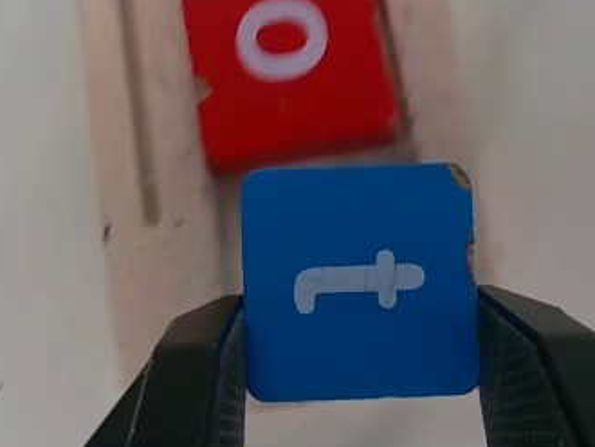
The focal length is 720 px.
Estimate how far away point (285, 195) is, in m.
0.10
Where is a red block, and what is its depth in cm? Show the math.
Pixel: (292, 71)
Opposite edges: (198, 78), (382, 43)
Span in pixels = √((382 - 198)² + (78 - 43)²) = 187 px
Real span ≈ 3.0 cm
Depth = focal length · real span / span in pixels = 720 · 3.0 / 187 = 11.6 cm
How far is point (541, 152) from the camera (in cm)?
11.6
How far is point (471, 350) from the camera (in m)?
0.09
